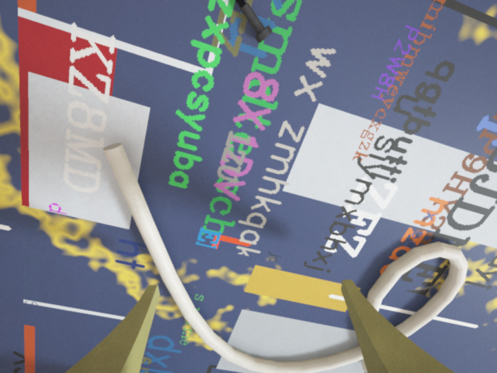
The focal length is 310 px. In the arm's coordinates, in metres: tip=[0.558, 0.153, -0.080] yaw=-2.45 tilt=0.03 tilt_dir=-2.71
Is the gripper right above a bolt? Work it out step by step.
Bolt: pixel (254, 21)
Going straight down, the gripper lands at: (248, 257)
Gap right in the picture ≈ 0.004 m
Gap up in the picture ≈ 0.098 m
Picture right, in the arm's axes = (cos(yaw), sin(yaw)) = (cos(-2.45), sin(-2.45)) = (-0.770, -0.638)
Picture up, in the arm's axes = (-sin(yaw), cos(yaw)) = (0.638, -0.770)
Move = gap right × picture right + gap up × picture up = 0.004 × (-0.770, -0.638) + 0.098 × (0.638, -0.770) = (0.059, -0.078) m
Goal = tip + move = (0.558, 0.153) + (0.059, -0.078) = (0.617, 0.075) m
Distance to move = √(0.059² + (-0.078)²) = 0.098 m
Lined up (within 0.02 m)? 0.098 ≥ 0.02, so no
